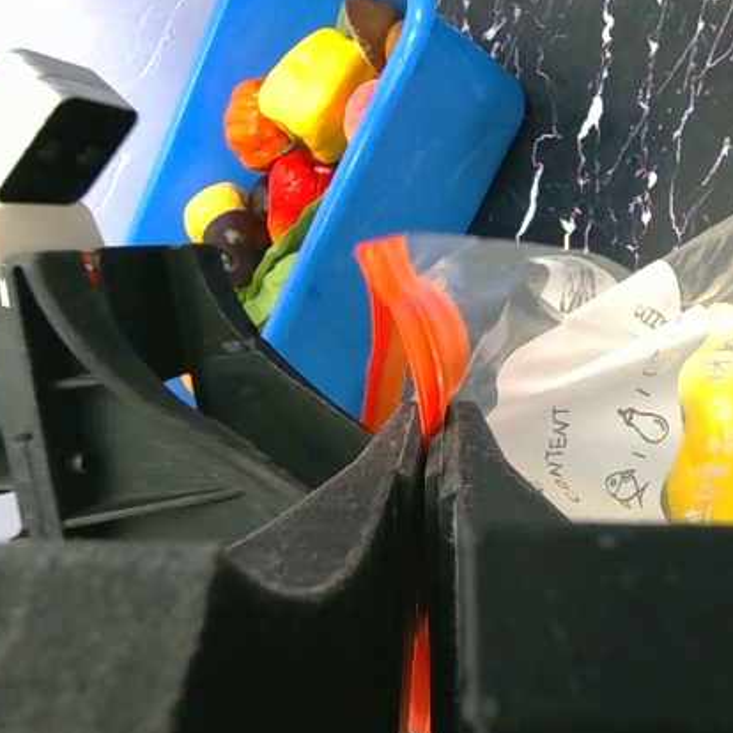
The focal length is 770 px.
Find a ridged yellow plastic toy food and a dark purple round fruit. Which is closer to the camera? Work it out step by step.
Ridged yellow plastic toy food: pixel (319, 73), depth ≈ 55.7 cm
Dark purple round fruit: pixel (236, 232), depth ≈ 61.3 cm
Compare the depths: 55.7 < 61.3
Answer: ridged yellow plastic toy food
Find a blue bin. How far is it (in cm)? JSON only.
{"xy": [427, 147], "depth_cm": 46.8}
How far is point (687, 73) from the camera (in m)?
0.429
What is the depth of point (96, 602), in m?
0.031
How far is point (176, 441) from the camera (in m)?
0.222
